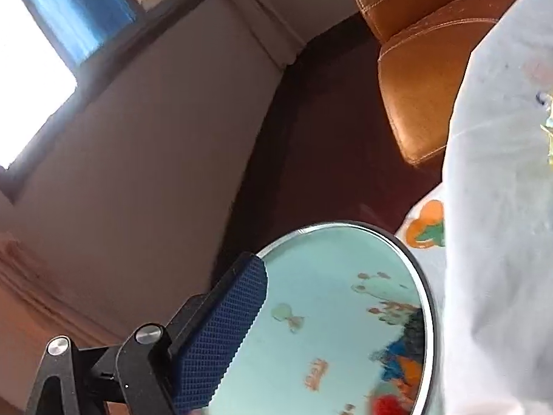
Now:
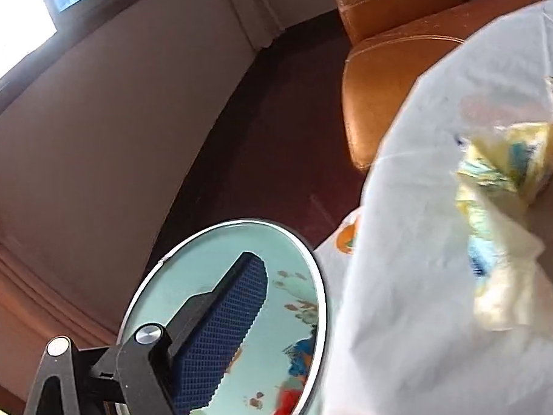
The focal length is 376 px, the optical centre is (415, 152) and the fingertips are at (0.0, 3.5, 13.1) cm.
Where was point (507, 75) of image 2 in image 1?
out of view
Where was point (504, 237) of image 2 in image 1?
out of view
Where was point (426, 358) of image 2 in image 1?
out of view
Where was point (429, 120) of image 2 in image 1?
[495, 89]
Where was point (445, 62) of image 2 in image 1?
[494, 34]
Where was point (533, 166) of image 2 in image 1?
out of view
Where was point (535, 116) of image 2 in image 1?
out of view
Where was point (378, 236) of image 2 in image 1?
[473, 214]
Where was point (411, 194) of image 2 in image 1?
[497, 164]
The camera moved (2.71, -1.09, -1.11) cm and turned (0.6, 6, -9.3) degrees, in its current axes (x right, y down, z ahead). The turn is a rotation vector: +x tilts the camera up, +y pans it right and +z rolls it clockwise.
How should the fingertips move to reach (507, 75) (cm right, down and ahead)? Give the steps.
Match in image 1: out of view, so can't triangulate
Depth ≈ 31.6 cm
Right of the camera ≈ 8.1 cm
Down from the camera ≈ -6.7 cm
Offset = (right, down, depth) - fingertips = (8.1, -6.7, 31.6) - (0.0, 3.5, 13.1) = (8.1, -10.2, 18.5) cm
If I closed now, would that point be between the fingertips? no
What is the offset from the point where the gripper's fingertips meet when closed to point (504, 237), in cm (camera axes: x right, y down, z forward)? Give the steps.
Match in image 1: out of view, so can't triangulate
Depth ≈ 14.4 cm
Right of the camera ≈ 3.5 cm
Down from the camera ≈ 3.4 cm
Offset = (right, down, depth) - fingertips = (3.5, 3.4, 14.4) - (0.0, 3.5, 13.1) = (3.5, -0.1, 1.3) cm
If I closed now, would that point be between the fingertips? maybe
